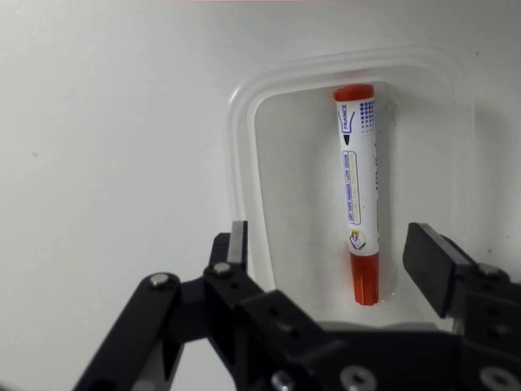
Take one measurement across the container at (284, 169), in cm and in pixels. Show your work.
Physical size ≈ 14.6 cm
Edges: (230, 195), (473, 182)
Size in pixels = √((473 - 230)² + (195 - 182)²) = 243 px
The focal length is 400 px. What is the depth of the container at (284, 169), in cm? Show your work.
Distance from the camera = focal length · physical size / size in pixels = 400 · 14.6 / 243 = 24.0 cm
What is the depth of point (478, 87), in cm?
22.3
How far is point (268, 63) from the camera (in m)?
0.21
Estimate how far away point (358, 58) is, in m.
0.22
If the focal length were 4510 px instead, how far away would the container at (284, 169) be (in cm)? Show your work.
Distance from the camera = focal length · physical size / size in pixels = 4510 · 14.6 / 243 = 271.0 cm
